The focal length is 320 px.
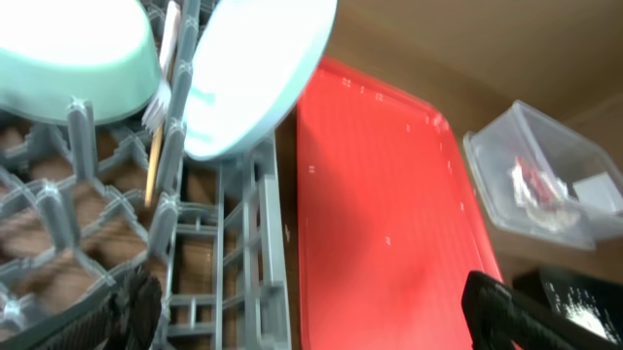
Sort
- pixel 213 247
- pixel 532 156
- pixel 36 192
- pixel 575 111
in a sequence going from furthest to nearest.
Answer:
pixel 575 111, pixel 532 156, pixel 213 247, pixel 36 192

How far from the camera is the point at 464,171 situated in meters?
0.50

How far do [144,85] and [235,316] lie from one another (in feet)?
0.61

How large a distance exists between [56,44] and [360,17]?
0.55 metres

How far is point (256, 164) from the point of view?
23.3cm

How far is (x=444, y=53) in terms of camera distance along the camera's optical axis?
0.71m

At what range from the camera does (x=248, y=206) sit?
0.23 m

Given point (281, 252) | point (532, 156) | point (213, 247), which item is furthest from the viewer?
point (532, 156)

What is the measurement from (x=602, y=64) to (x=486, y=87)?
10.56 inches

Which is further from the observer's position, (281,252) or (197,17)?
(197,17)

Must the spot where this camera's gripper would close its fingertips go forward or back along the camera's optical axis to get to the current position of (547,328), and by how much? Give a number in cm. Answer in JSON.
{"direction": "back", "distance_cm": 3.3}

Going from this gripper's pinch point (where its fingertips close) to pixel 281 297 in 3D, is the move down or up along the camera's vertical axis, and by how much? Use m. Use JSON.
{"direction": "down", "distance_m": 0.032}

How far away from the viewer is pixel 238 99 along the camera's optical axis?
258 millimetres

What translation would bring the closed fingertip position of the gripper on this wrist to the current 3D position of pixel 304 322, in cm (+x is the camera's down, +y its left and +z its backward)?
(9.3, 0.6, -17.7)

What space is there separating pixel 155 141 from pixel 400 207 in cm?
29.2

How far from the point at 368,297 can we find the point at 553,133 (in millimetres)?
502

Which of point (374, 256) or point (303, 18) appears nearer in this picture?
point (303, 18)

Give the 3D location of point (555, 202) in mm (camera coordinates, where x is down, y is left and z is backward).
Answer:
(42, -383, -491)

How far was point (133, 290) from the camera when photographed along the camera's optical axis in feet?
0.27

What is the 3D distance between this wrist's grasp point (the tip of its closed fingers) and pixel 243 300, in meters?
0.14

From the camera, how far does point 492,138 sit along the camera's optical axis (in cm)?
53.7

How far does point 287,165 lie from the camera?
348 millimetres

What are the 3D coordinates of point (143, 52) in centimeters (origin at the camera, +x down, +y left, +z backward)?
(-8.4, 11.5, -21.4)

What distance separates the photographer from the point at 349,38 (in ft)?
1.81

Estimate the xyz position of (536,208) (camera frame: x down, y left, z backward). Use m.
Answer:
(0.055, -0.382, -0.531)

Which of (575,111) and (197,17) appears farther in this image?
(575,111)

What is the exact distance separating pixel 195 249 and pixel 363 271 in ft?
0.56
